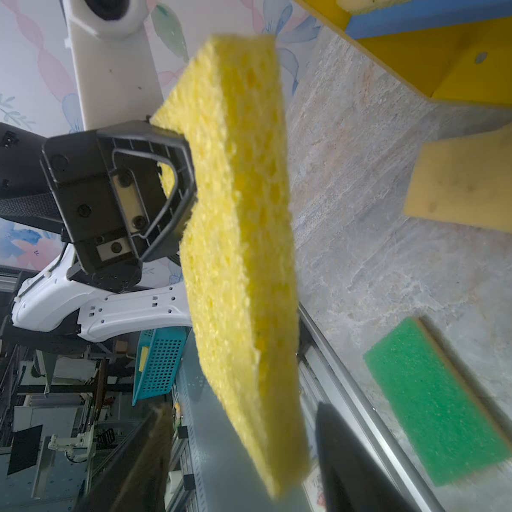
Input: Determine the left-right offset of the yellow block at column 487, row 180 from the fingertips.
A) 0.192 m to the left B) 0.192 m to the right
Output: B
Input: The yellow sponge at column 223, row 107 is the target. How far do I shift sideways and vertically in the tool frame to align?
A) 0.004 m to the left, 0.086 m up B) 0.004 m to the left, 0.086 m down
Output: A
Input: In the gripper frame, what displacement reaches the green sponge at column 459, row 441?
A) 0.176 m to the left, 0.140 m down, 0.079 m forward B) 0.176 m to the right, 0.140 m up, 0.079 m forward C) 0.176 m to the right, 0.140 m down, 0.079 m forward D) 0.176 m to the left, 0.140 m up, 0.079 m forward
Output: C
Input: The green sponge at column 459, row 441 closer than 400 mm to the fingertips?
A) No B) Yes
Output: B
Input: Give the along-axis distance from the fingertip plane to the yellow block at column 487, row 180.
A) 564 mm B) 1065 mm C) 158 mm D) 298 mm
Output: C
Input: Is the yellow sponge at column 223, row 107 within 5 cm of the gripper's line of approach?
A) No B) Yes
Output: A
